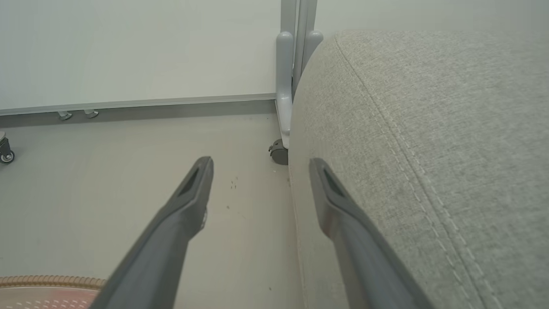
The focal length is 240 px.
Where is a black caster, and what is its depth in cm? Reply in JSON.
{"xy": [277, 153], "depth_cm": 55.0}
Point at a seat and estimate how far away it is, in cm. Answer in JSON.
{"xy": [429, 140], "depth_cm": 13.9}
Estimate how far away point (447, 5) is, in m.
0.50
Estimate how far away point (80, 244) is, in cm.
45.3
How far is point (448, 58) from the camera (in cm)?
17.9
